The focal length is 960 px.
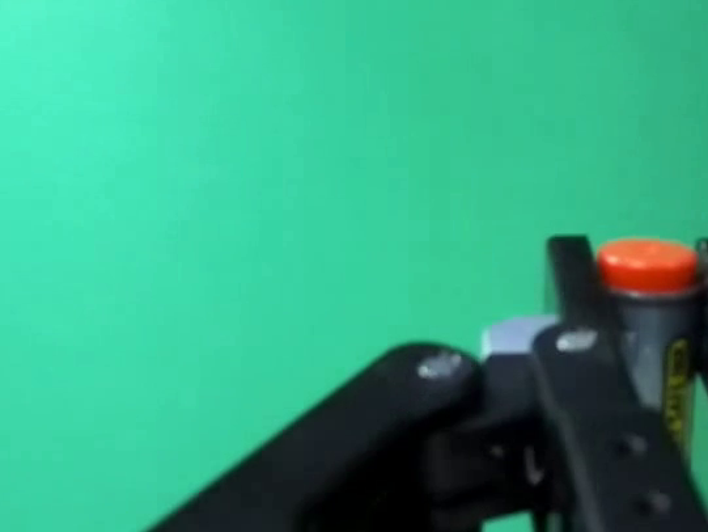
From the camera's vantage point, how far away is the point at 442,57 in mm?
409

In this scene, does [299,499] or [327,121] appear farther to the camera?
[327,121]

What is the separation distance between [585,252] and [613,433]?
62 millimetres

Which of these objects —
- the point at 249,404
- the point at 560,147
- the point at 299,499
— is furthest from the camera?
the point at 249,404

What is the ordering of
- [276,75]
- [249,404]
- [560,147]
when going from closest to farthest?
[560,147] → [249,404] → [276,75]

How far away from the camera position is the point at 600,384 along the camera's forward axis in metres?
0.116

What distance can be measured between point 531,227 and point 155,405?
176mm

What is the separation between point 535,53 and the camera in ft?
1.280

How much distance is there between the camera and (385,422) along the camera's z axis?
110 mm

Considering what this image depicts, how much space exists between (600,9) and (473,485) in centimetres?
30.5

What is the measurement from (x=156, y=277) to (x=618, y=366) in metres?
0.342

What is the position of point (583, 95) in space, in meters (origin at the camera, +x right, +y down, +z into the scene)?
(0.092, -0.069, 0.375)

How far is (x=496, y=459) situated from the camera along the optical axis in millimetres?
121

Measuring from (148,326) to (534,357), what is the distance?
33.1cm

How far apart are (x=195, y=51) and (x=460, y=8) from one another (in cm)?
13.6

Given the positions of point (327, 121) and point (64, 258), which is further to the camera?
point (64, 258)

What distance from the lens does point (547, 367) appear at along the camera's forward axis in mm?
121

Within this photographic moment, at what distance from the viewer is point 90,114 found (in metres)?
0.488

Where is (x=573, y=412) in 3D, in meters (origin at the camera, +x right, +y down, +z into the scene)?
(0.024, 0.016, 0.105)

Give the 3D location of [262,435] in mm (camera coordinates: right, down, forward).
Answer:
(-35, 67, 396)

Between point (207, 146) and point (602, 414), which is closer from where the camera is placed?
point (602, 414)

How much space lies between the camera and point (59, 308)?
45.9cm

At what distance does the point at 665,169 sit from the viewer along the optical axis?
352 millimetres
